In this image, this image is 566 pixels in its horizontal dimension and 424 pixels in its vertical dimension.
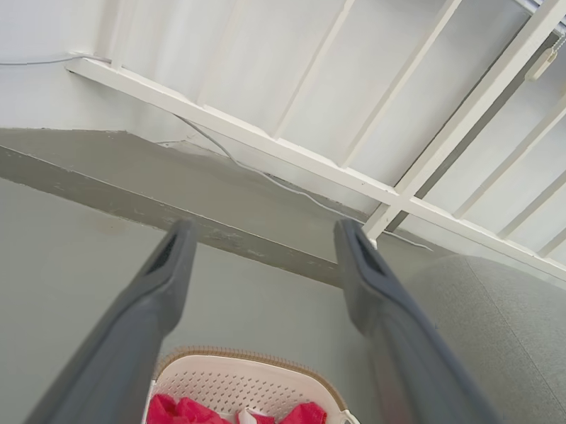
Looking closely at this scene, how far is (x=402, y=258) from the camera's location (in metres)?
1.098

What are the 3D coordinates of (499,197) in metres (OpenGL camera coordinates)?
(0.690, 0.046, -1.160)

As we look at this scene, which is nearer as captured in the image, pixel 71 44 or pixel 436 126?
pixel 71 44

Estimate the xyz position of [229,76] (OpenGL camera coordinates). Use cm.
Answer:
(-15.2, 39.0, -97.9)

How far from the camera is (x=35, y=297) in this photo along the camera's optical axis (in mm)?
527

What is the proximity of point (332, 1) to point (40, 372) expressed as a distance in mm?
1005

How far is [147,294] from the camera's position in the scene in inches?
2.96

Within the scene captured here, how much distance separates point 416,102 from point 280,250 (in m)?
0.629

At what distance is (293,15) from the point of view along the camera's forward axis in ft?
2.982

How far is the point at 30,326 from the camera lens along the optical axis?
0.491m

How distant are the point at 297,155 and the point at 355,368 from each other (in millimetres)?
501

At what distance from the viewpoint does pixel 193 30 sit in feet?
2.743

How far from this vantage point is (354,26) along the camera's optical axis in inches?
36.92

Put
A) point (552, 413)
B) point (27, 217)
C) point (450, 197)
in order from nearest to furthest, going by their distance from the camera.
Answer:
point (552, 413), point (27, 217), point (450, 197)

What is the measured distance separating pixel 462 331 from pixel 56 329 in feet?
2.123

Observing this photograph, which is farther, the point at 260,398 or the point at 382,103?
the point at 382,103

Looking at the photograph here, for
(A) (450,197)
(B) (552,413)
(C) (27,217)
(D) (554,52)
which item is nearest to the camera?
(B) (552,413)

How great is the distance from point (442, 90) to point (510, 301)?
0.702 meters

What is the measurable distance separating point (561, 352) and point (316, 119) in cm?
80.7

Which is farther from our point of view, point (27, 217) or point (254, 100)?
point (254, 100)

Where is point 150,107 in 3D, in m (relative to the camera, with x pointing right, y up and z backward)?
(-0.356, 0.283, -0.903)

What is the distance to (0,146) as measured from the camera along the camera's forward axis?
629mm

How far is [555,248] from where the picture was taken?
3.790ft
